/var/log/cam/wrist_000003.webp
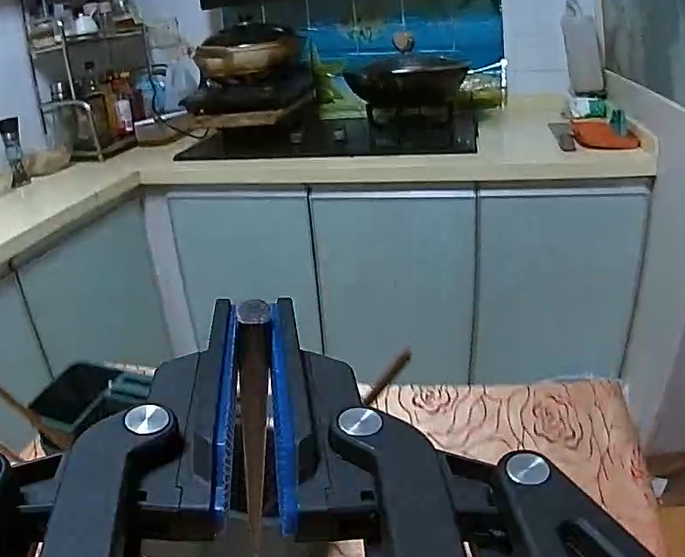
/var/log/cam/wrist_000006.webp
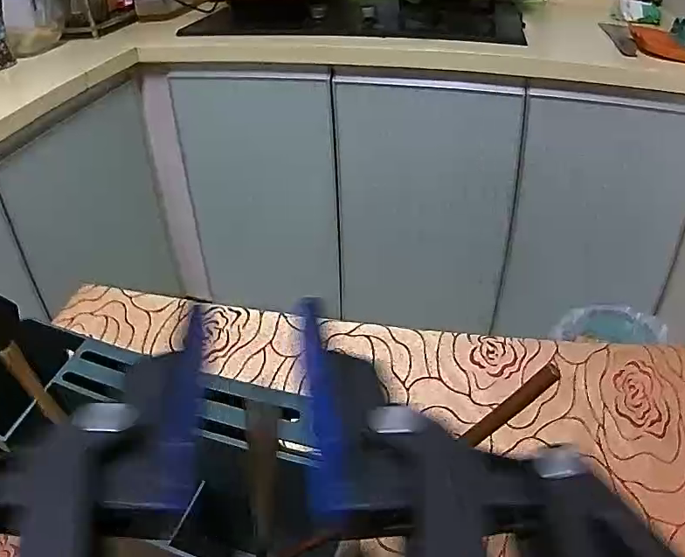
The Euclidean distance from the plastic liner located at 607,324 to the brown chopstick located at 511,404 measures 40.2 in.
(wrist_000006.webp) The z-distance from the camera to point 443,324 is 49.5 in.
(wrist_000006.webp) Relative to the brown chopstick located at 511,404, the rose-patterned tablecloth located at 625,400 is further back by 9.0 in.
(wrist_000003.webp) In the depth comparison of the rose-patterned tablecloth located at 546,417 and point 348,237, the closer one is the rose-patterned tablecloth located at 546,417.
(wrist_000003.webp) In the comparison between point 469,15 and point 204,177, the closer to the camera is point 204,177.
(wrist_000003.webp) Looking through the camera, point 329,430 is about 3.4 in away.
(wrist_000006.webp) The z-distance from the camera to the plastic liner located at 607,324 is 41.9 in.
